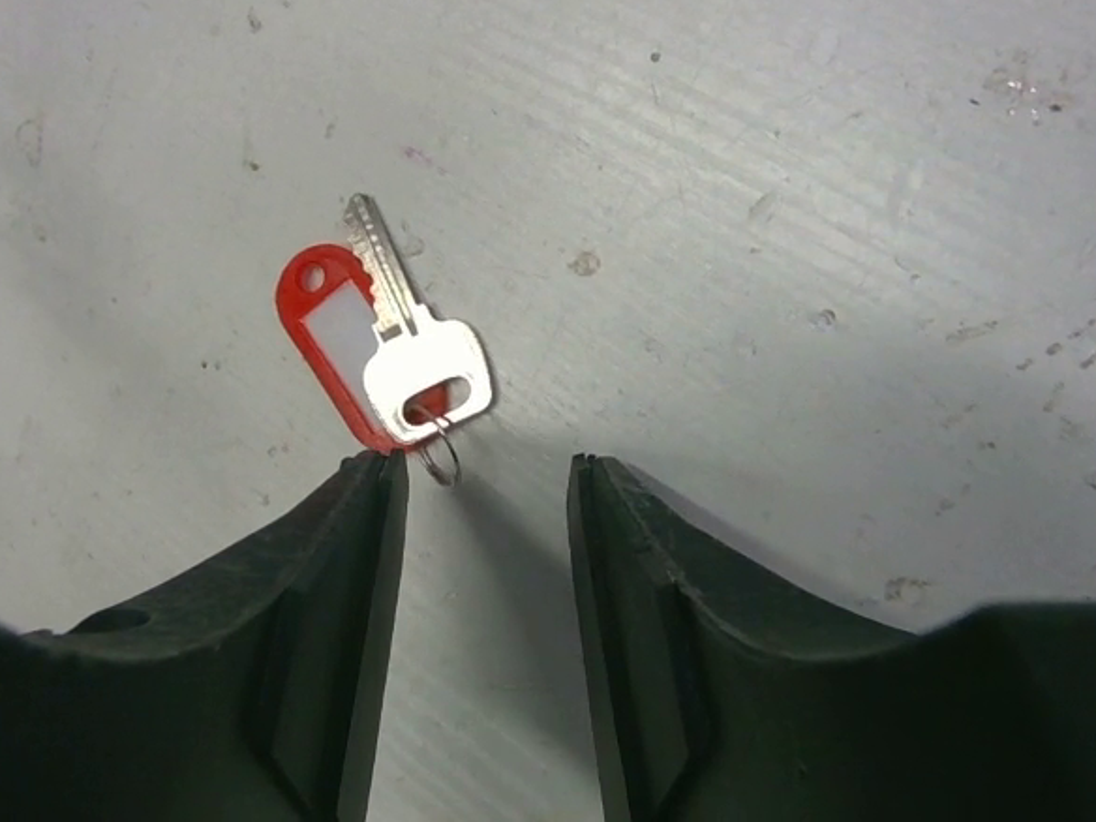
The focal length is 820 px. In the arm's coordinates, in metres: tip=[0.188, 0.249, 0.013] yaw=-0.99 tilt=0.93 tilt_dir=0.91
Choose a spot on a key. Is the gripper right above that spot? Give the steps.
Key: pixel (428, 348)
Where the gripper would land: (510, 462)
Gap right in the image ≈ -0.016 m
Gap up in the image ≈ 0.023 m
Image right, in the arm's axes = (cos(yaw), sin(yaw)) = (cos(-0.99), sin(-0.99)) = (0.549, -0.836)
Image up, in the arm's axes = (-sin(yaw), cos(yaw)) = (0.836, 0.549)
Move = gap right * image right + gap up * image up = -0.016 * (0.549, -0.836) + 0.023 * (0.836, 0.549) = (0.010, 0.026) m
Goal = tip + move = (0.188, 0.249) + (0.010, 0.026) = (0.198, 0.275) m
Length of the move = sqrt(0.010^2 + 0.026^2) = 0.028 m
Lined up (within 0.02 m)? 0.028 >= 0.02, so no
